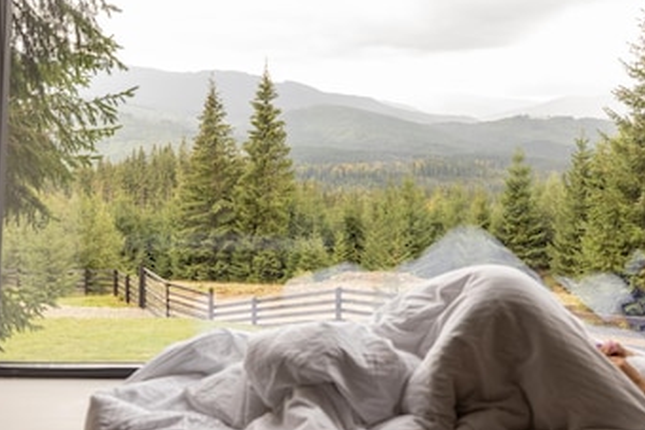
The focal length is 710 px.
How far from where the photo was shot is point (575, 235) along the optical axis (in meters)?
2.37

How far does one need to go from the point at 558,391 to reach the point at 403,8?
1382 millimetres

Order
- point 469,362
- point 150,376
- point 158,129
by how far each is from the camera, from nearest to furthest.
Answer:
point 469,362 → point 150,376 → point 158,129

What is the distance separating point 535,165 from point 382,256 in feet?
2.03

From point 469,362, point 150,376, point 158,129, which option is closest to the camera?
point 469,362

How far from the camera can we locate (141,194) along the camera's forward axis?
2.52 m

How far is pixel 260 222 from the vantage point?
2488mm

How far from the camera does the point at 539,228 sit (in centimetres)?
239

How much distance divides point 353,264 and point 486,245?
47cm

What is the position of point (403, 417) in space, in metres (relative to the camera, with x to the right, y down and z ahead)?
(0.19, 0.46, 1.66)

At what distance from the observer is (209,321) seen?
8.47 ft

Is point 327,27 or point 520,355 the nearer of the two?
point 520,355

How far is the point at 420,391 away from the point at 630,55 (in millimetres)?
1386

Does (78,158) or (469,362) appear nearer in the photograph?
(469,362)

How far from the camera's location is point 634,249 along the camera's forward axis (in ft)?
7.65

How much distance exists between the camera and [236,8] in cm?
241

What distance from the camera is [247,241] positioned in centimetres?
250

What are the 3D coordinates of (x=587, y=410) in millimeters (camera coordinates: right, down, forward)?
(589, 434, 1552)

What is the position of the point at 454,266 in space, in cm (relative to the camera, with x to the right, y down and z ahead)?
(46, 18, 244)

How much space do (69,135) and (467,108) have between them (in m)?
1.38

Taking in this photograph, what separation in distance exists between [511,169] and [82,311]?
1.57 metres

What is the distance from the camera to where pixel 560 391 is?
1.57 metres

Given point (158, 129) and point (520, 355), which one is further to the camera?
point (158, 129)
